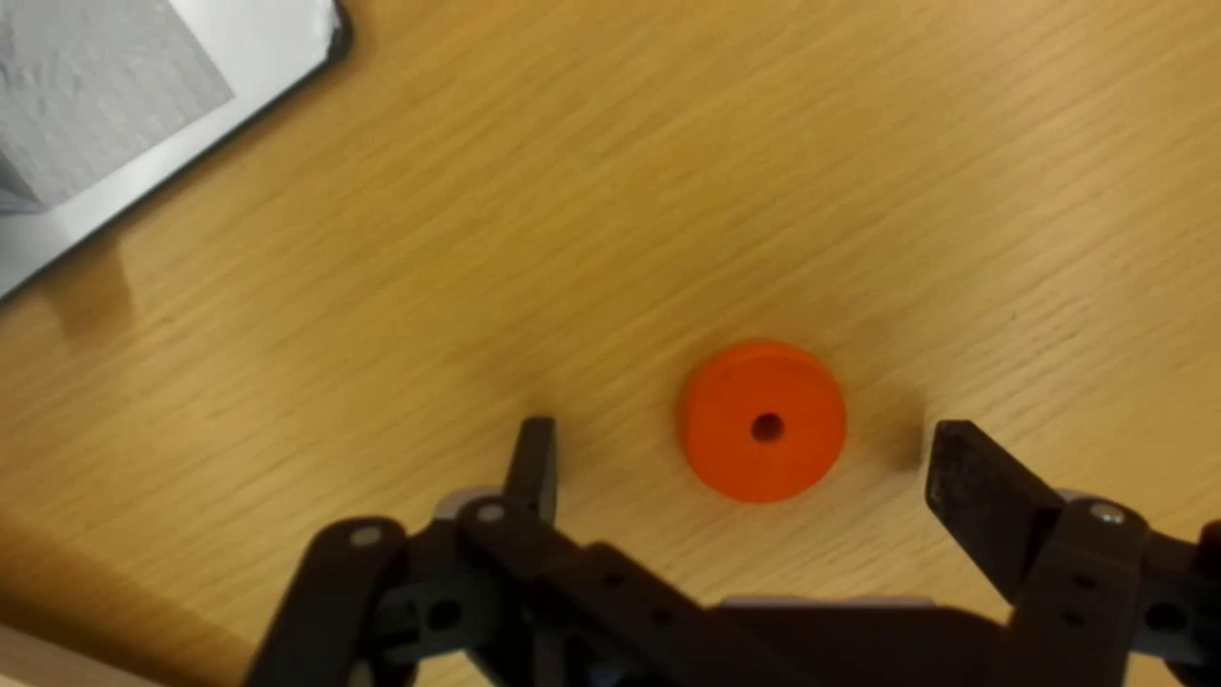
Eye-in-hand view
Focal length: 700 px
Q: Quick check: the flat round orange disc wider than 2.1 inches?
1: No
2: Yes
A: 1
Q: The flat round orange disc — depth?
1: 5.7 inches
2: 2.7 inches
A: 1
